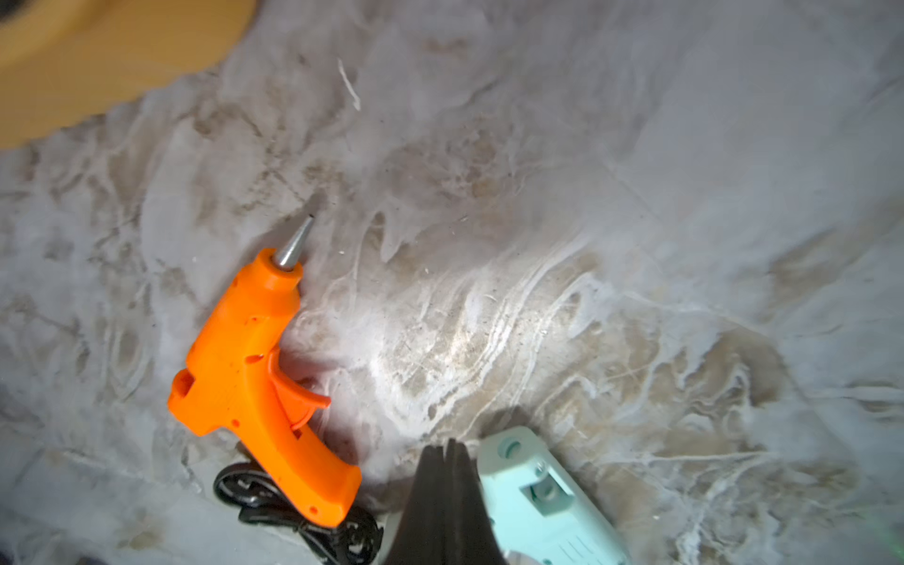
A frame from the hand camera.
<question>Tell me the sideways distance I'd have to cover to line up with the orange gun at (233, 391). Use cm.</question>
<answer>9.9 cm left</answer>
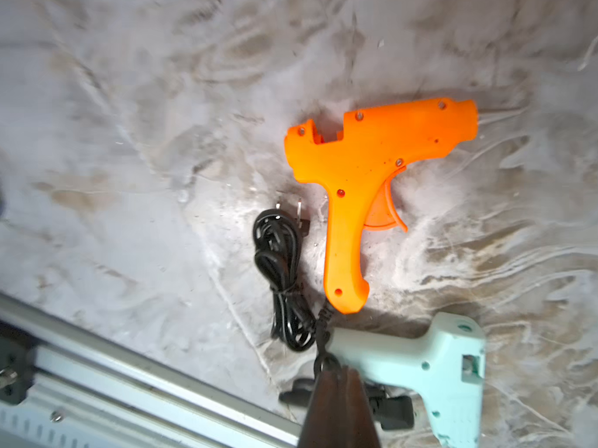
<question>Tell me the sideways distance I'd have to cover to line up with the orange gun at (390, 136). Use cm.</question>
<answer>2.5 cm right</answer>
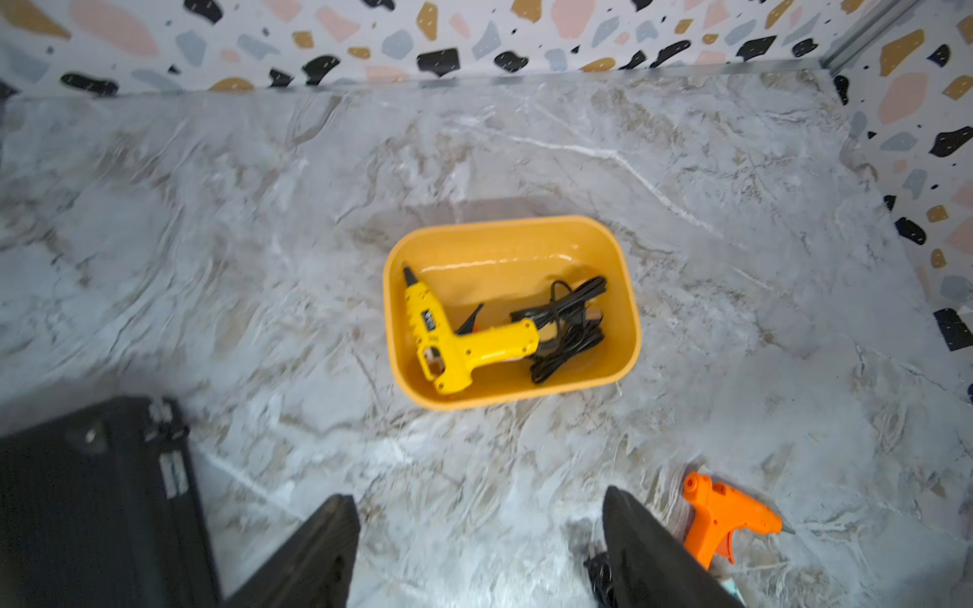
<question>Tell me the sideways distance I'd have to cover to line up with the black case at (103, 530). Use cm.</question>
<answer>27.7 cm left</answer>
